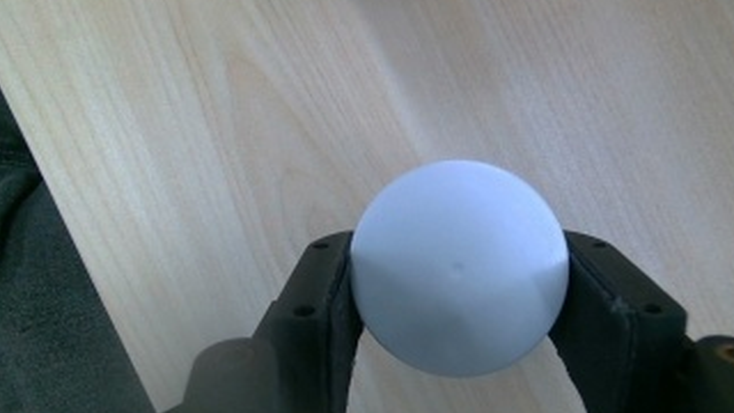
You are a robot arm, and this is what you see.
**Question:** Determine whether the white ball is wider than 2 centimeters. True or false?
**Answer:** True.

